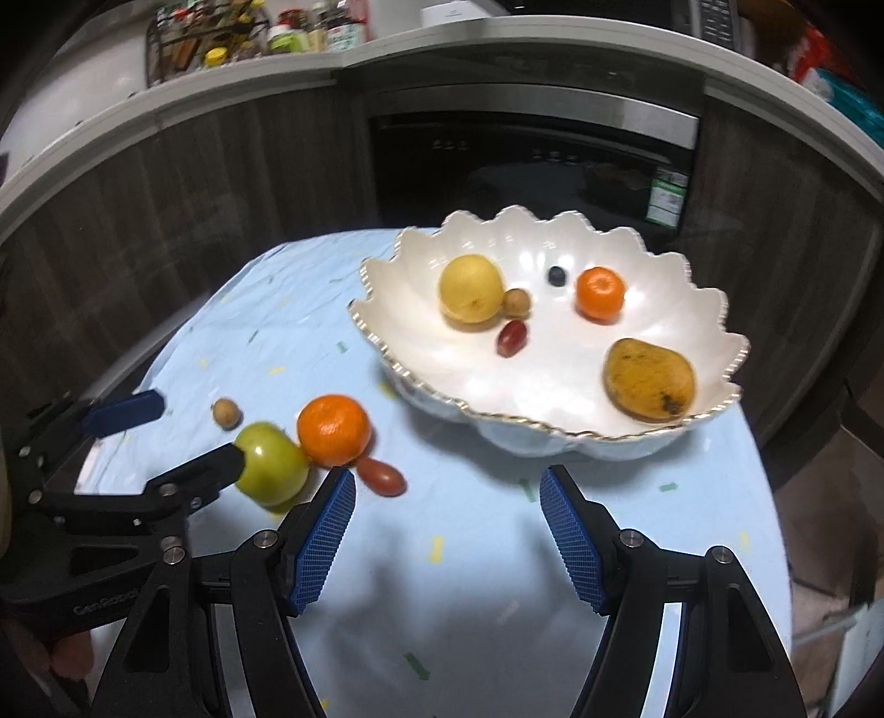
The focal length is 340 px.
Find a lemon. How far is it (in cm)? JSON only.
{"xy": [471, 283], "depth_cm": 24.5}
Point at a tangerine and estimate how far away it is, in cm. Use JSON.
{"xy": [600, 290], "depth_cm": 26.0}
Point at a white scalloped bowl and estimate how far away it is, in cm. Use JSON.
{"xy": [541, 402], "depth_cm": 22.0}
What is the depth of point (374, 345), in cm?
18.7
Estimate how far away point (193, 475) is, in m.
0.10
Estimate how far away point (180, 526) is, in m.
0.08
